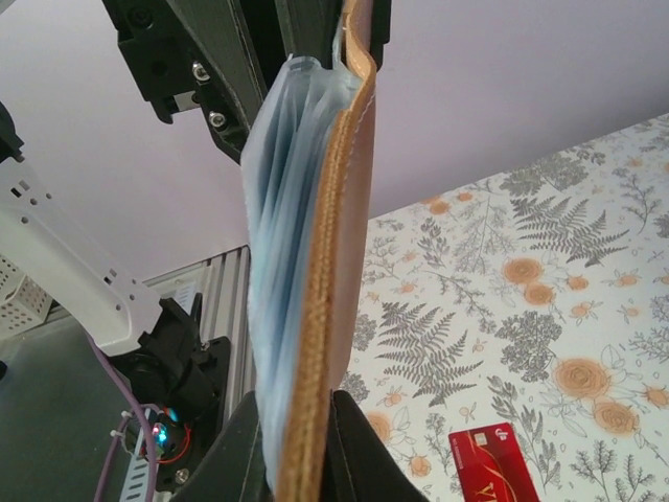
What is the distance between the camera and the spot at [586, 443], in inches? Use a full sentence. In this image, the depth of the spot at [586, 443] is roughly 14.6 inches.
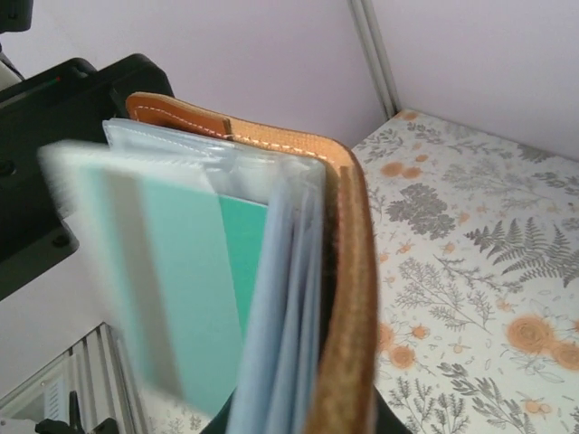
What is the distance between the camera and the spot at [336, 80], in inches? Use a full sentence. In this image, the depth of the spot at [336, 80] is roughly 29.7 inches.
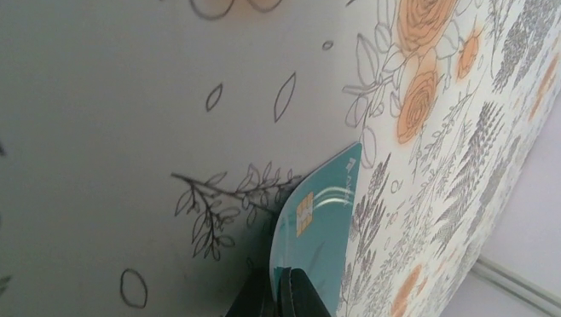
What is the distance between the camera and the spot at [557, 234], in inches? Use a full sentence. In this image, the depth of the spot at [557, 234] is roughly 22.1 inches.
